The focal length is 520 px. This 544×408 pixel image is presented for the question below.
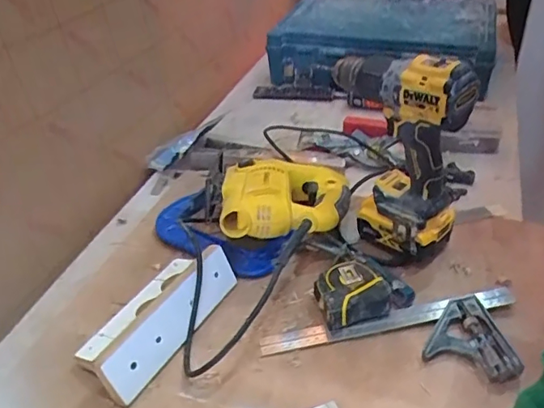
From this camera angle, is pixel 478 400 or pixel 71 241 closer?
pixel 478 400

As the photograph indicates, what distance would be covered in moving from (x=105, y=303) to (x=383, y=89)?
1.438ft

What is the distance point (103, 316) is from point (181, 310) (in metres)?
0.12

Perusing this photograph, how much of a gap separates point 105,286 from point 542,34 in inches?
44.87

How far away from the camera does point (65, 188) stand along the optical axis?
0.92 meters

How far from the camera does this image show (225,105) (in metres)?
1.26

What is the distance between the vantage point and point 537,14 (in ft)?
3.97

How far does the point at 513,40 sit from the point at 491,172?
1.863ft

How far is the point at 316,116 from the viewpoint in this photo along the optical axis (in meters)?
1.13

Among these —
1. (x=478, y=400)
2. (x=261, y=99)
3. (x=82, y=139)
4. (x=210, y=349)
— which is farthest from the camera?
(x=261, y=99)

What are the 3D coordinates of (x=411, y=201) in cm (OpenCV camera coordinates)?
(18.0, -0.4, 67.3)

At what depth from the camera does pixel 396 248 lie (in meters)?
0.72

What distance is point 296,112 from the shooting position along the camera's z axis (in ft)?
3.74

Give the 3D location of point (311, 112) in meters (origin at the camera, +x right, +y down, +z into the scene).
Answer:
(0.086, -0.201, 1.142)

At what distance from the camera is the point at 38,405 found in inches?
21.72

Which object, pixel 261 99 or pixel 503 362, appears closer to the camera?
pixel 503 362

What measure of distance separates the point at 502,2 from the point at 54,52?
1.41 metres

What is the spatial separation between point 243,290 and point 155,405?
19.1 cm

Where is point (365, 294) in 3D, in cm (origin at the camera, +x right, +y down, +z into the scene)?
(10.9, 10.5, 60.9)

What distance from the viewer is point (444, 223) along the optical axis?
0.68 metres

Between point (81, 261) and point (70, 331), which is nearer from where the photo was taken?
point (70, 331)

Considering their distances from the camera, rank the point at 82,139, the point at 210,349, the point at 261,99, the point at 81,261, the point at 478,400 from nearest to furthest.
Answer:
1. the point at 478,400
2. the point at 210,349
3. the point at 81,261
4. the point at 82,139
5. the point at 261,99

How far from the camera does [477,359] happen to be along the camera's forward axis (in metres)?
0.57
